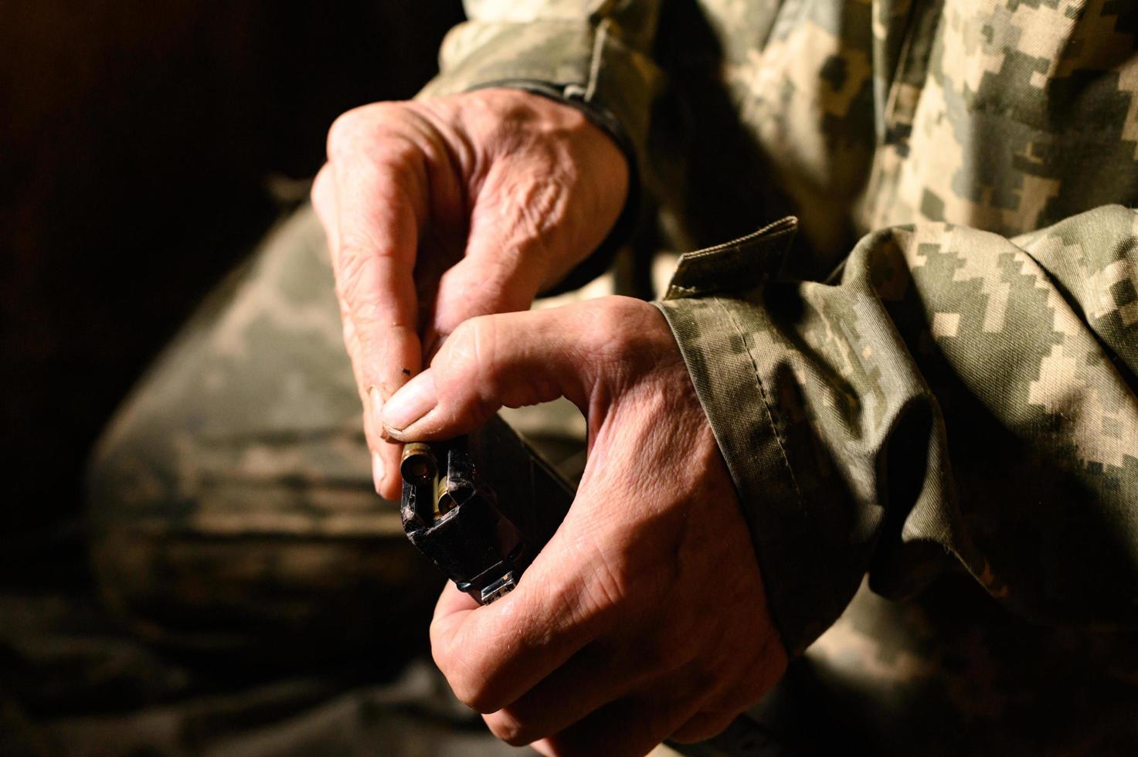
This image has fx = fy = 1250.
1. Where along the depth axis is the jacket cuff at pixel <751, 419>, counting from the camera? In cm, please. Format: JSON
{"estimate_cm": 38.5}
